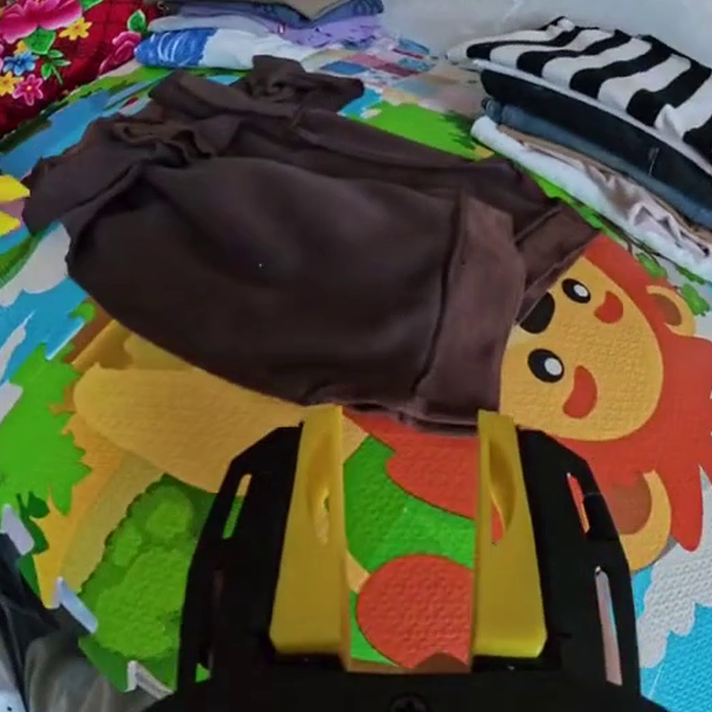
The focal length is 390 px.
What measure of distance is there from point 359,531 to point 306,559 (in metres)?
0.17

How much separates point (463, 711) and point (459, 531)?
20.5cm

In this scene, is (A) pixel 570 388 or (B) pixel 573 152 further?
(B) pixel 573 152

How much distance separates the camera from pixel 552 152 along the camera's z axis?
0.44 m

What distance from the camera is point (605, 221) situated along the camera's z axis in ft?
1.41

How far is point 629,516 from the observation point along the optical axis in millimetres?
222

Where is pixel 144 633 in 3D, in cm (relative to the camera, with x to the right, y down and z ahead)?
(-14.5, 16.9, 18.9)

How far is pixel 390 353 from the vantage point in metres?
0.27

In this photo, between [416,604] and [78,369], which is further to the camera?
[78,369]

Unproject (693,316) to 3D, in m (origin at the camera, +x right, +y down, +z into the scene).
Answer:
(0.385, -0.062, 0.340)

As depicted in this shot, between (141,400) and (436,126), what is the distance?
20.51 inches

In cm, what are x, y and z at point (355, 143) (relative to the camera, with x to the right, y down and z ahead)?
(-0.7, -26.5, 45.2)

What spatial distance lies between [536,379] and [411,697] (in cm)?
28.3

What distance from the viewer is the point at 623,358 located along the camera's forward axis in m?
0.30

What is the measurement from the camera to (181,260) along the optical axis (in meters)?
0.33

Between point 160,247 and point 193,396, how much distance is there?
0.16 metres

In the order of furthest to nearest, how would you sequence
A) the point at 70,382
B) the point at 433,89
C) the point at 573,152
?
the point at 433,89
the point at 573,152
the point at 70,382

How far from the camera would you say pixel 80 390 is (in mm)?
279

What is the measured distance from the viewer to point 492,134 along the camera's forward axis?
47.6 cm

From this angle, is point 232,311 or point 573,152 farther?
point 573,152

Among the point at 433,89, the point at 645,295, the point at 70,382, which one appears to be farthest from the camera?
the point at 433,89

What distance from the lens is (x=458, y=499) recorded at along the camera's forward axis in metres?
0.24

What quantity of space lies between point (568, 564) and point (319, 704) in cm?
5.4
